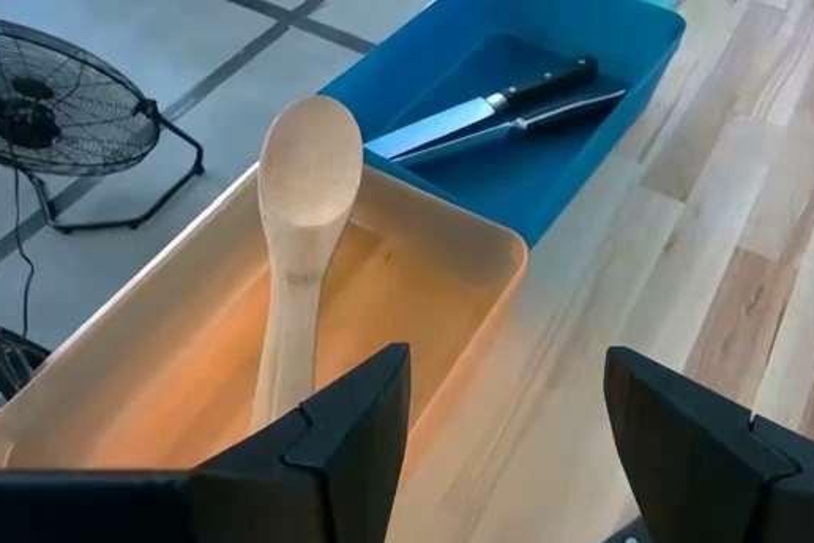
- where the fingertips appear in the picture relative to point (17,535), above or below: above
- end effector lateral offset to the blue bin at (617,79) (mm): 129 right
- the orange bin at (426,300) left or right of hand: left
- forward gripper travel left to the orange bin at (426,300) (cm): 23.6
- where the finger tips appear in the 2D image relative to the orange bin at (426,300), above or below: below
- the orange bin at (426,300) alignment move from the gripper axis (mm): 36 left, 74 down
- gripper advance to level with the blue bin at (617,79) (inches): 15.9
